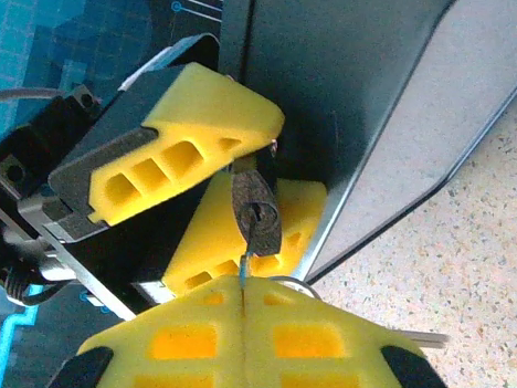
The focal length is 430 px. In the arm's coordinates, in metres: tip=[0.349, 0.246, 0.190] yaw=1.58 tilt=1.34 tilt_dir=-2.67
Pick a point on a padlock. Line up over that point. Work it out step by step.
Padlock: at (257, 207)
Spot straight below the gripper: right of the image
Error right in the image: about -0.016 m
Error up in the image: about 0.031 m
Image right, in the arm's axes = (cos(yaw), sin(yaw)) = (cos(1.58), sin(1.58)) = (-0.009, 1.000)
Image up, in the arm's axes = (-sin(yaw), cos(yaw)) = (-1.000, -0.009)
Move = error right * image right + error up * image up = -0.016 * (-0.009, 1.000) + 0.031 * (-1.000, -0.009) = (-0.031, -0.016) m
Goal = tip + move = (0.349, 0.246) + (-0.031, -0.016) = (0.318, 0.230) m
Distance to move = sqrt((-0.031)^2 + (-0.016)^2) = 0.035 m
Already lined up (within 0.02 m)? 0.035 >= 0.02, so no
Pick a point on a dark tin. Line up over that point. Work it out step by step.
Dark tin: at (381, 2)
Spot straight below the gripper: right of the image
Error right in the image: about 0.039 m (measured parallel to the ground, though from here the point appears left of the landing spot)
Error up in the image: about 0.066 m
Image right, in the arm's axes = (cos(yaw), sin(yaw)) = (cos(1.58), sin(1.58)) = (-0.009, 1.000)
Image up, in the arm's axes = (-sin(yaw), cos(yaw)) = (-1.000, -0.009)
Move = error right * image right + error up * image up = 0.039 * (-0.009, 1.000) + 0.066 * (-1.000, -0.009) = (-0.066, 0.038) m
Goal = tip + move = (0.349, 0.246) + (-0.066, 0.038) = (0.283, 0.284) m
Distance to move = sqrt((-0.066)^2 + 0.038^2) = 0.076 m
Already lined up (within 0.02 m)? 0.076 >= 0.02, so no
